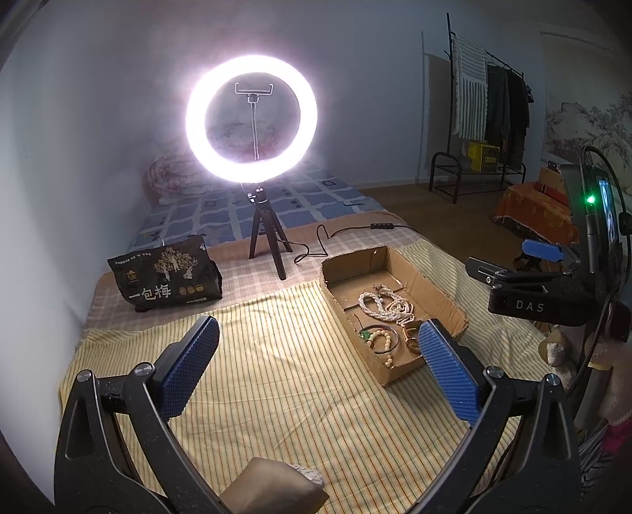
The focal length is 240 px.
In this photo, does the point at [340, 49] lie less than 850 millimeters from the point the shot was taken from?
no
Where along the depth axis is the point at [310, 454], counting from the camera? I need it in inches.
8.9 inches
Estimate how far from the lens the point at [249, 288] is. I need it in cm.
51.3 centimeters
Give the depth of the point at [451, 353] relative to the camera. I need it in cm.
8.0 centimeters
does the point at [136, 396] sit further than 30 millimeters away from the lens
yes
